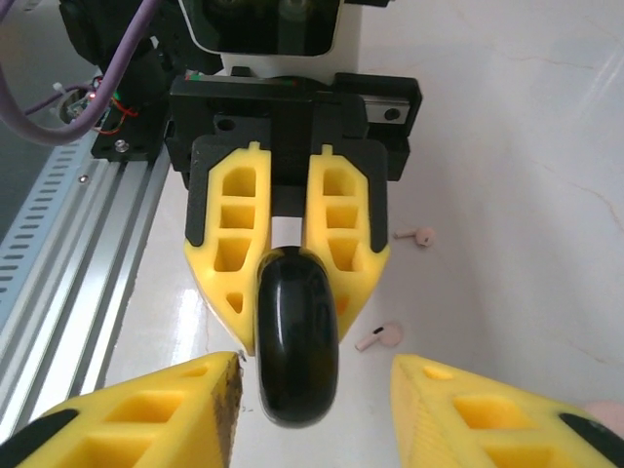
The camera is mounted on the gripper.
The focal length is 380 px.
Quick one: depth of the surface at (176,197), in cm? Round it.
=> About 37 centimetres.
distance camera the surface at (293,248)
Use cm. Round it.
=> About 11 centimetres.
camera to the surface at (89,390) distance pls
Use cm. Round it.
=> About 27 centimetres.
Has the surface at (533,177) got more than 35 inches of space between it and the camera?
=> No.
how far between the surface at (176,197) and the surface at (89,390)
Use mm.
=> About 178 millimetres.
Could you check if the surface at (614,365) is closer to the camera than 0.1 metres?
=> No.
